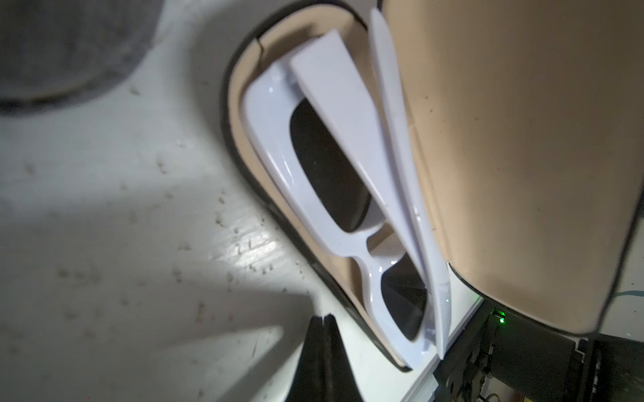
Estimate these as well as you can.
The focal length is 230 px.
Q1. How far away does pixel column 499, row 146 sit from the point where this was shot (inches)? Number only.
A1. 2.9

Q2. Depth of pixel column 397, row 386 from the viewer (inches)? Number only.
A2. 6.1

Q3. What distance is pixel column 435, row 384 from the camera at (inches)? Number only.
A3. 7.4

